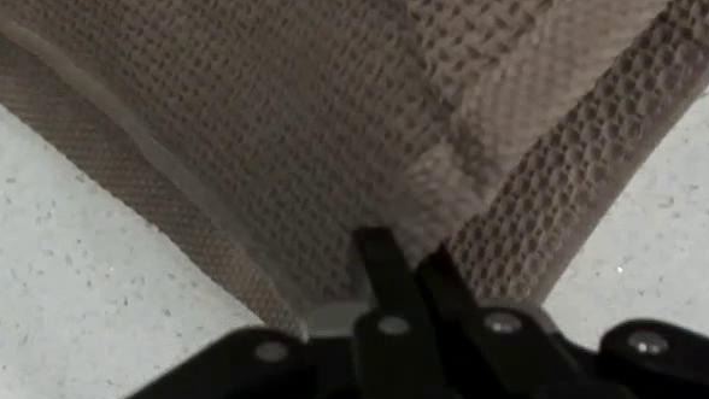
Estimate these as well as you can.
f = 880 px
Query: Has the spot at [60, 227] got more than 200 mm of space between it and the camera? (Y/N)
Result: Y
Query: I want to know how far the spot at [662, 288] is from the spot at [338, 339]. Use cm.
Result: 18.3 cm
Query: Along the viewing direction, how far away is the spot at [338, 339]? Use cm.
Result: 12.5 cm
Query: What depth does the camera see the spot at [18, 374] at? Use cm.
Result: 34.3 cm
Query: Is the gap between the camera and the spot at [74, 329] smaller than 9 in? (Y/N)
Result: N
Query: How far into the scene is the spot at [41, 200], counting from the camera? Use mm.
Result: 320 mm
